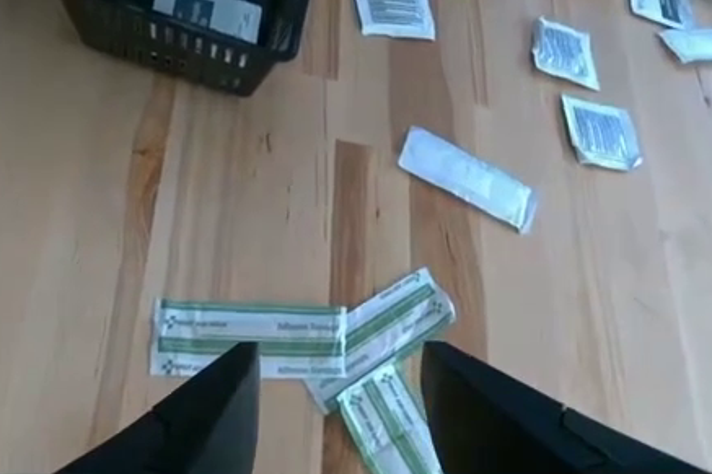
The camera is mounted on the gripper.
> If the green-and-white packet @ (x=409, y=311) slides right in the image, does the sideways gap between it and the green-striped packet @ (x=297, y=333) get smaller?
no
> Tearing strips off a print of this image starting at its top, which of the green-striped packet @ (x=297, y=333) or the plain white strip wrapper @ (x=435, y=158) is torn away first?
the plain white strip wrapper
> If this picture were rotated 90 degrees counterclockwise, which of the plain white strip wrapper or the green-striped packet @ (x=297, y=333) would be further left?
the plain white strip wrapper
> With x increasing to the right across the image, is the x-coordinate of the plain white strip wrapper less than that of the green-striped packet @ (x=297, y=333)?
no
